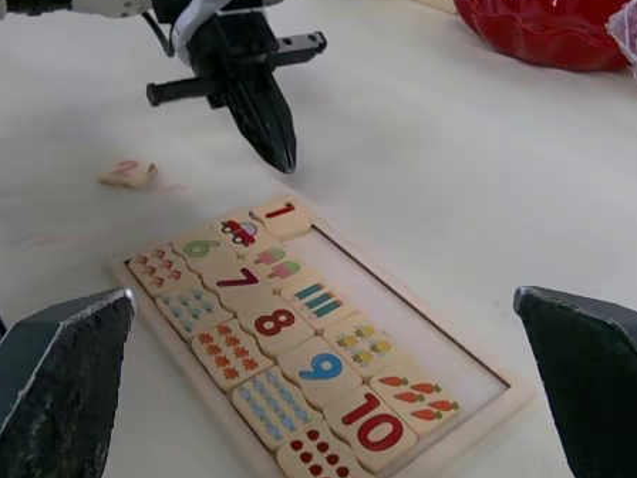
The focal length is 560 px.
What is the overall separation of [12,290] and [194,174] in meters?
0.148

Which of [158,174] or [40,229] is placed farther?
[158,174]

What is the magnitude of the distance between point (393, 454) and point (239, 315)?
0.337 feet

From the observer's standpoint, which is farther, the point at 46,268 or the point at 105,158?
the point at 105,158

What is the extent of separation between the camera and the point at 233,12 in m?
0.349

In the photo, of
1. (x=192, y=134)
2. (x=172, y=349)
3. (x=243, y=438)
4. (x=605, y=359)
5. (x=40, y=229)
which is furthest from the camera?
(x=192, y=134)

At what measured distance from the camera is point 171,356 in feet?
0.861

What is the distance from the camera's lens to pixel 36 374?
0.062 m

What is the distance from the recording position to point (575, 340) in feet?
0.279

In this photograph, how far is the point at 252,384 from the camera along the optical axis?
0.819ft

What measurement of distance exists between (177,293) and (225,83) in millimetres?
152

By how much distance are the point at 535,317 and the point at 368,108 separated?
0.402 metres

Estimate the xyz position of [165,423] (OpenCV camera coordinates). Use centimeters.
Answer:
(-6.7, 8.1, 23.5)

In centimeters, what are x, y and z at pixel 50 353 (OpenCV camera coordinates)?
(-3.4, 1.4, 6.6)

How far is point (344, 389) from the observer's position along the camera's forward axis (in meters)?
0.252

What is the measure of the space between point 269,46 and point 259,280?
15.5cm

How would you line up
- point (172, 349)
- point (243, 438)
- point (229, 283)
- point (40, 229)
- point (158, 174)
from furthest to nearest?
point (158, 174), point (40, 229), point (229, 283), point (172, 349), point (243, 438)

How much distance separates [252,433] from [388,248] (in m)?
0.150

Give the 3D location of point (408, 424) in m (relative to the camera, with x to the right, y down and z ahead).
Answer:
(0.039, 0.081, 0.241)

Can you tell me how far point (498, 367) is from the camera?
0.273 metres

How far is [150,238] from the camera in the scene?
0.333m

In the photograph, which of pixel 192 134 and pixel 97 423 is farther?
pixel 192 134

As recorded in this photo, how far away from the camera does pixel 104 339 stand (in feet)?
0.283
